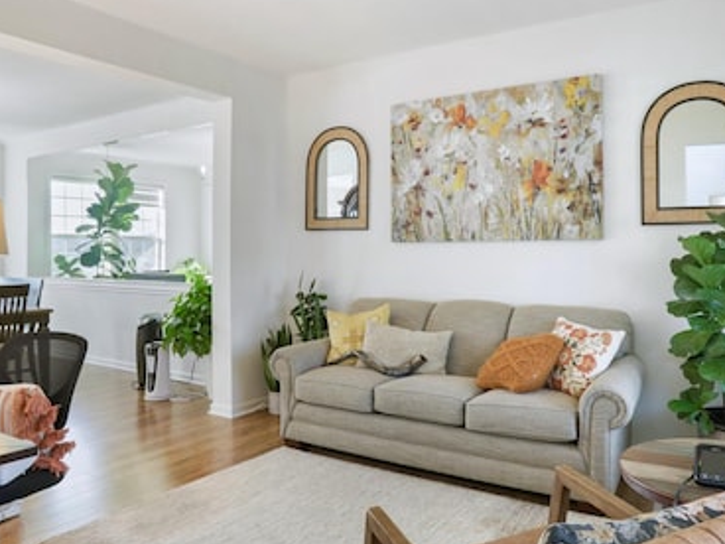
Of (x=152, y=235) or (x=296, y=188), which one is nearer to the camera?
(x=296, y=188)

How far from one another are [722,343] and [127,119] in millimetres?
5503

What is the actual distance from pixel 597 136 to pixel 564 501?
2448 mm

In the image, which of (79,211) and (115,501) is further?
(79,211)

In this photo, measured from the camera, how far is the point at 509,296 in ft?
12.5

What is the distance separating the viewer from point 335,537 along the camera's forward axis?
2577mm

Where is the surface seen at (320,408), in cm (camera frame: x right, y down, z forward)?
(-24, 83, 361)

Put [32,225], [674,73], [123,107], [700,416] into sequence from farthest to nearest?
[32,225] > [123,107] > [674,73] > [700,416]

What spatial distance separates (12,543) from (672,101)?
12.9 ft

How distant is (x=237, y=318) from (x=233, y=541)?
2.15 meters

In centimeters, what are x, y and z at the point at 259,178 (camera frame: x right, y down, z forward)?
(-81, -76, 468)

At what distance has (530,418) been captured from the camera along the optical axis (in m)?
2.81

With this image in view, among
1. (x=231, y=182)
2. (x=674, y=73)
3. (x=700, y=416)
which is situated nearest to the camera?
(x=700, y=416)

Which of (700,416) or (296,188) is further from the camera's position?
(296,188)

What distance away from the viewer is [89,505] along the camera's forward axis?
300cm

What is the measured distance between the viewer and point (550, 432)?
277cm

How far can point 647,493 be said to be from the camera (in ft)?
5.27

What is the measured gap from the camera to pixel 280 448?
149 inches

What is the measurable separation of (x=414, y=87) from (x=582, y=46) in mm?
1218

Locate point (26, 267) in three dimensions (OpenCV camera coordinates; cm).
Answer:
(-385, -8, 702)

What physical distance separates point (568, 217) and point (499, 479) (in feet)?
5.32

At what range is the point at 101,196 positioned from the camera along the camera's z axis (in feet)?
24.0

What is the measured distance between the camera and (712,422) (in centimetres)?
260
